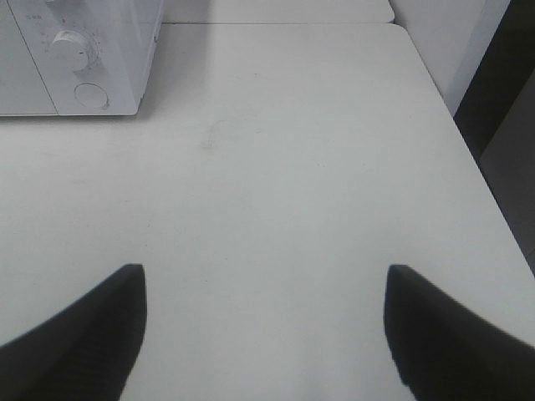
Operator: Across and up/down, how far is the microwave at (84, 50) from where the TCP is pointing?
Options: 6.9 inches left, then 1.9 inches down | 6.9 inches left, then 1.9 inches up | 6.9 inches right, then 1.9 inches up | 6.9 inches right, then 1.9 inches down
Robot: 6.9 inches left, then 1.9 inches up
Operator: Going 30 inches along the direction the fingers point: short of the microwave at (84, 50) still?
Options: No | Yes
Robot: No
